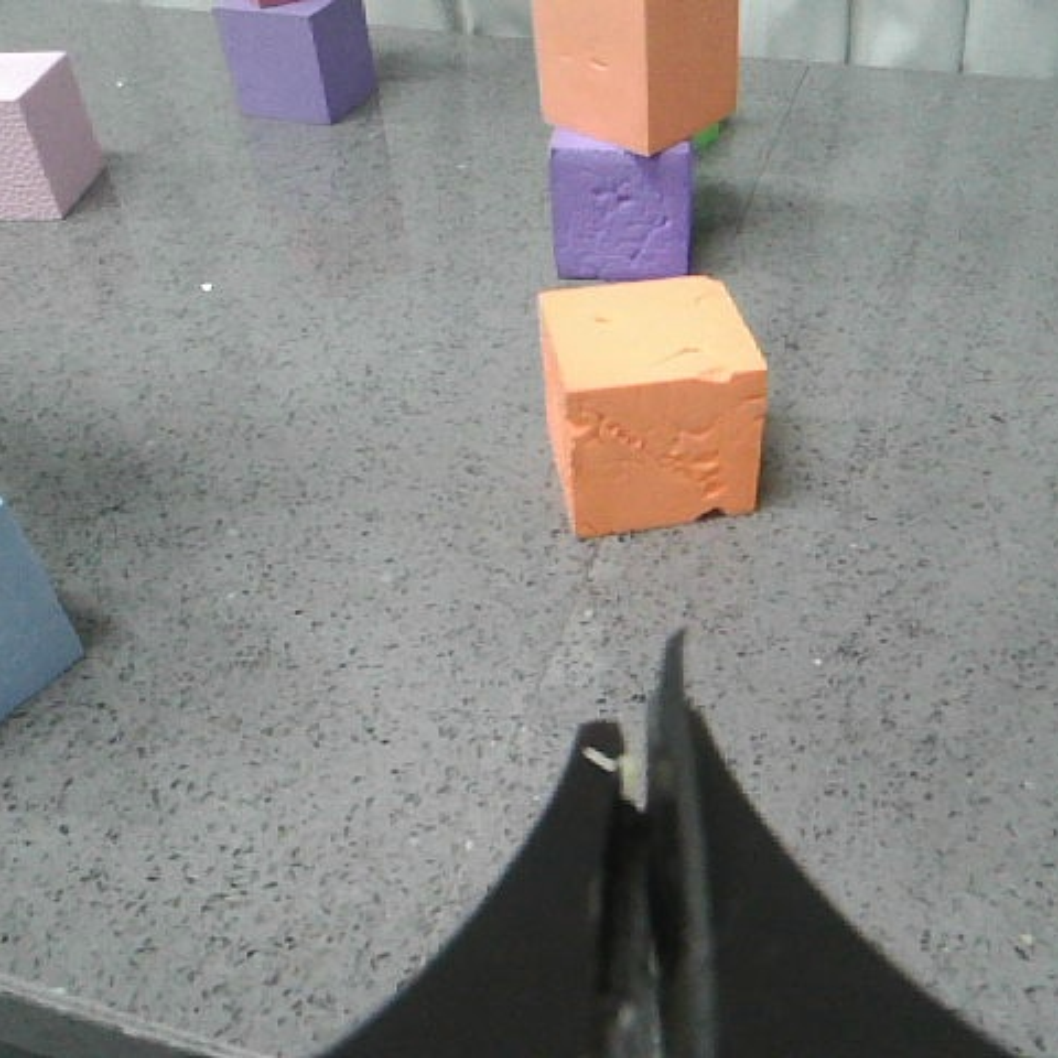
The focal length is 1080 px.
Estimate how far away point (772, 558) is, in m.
0.350
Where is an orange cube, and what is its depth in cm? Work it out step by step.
Location: (638, 76)
Endpoints: (538, 77), (737, 77)
Span in the image = 737 - 538 = 199 px
Real span: about 8.3 cm
Distance from the camera = focal length * real span / span in the image = 1080 * 8.3 / 199 = 45.0 cm
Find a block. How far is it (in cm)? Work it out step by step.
Location: (653, 364)
Endpoints: (644, 282), (671, 523)
Span in the image = sqrt((671 - 644)^2 + (523 - 282)^2) = 243 px
Real span: about 8.1 cm
Distance from the camera = focal length * real span / span in the image = 1080 * 8.1 / 243 = 36.0 cm
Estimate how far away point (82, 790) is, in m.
0.289
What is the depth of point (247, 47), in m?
0.604
